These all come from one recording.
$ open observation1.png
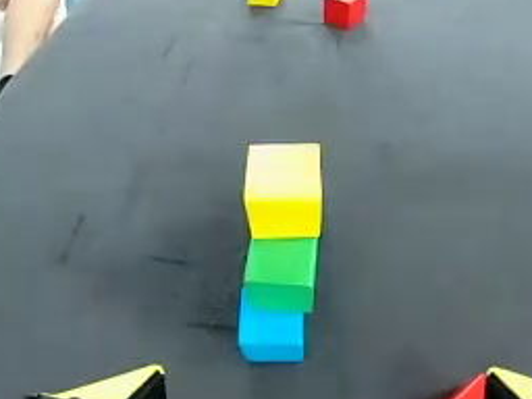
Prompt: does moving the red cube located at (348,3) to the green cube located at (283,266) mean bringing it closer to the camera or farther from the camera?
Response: Closer.

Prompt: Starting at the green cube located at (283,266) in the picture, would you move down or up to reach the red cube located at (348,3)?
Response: Up.

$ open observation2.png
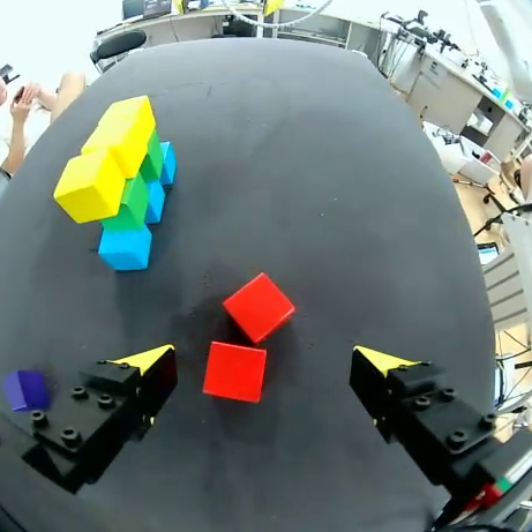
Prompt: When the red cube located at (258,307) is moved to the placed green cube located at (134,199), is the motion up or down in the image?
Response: Up.

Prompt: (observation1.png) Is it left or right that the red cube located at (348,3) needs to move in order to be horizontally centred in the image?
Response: Left.

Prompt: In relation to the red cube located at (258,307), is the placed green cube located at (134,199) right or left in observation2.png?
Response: Left.

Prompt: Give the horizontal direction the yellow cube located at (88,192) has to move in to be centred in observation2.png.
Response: Right.

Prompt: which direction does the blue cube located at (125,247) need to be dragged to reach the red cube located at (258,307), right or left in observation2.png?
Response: Right.

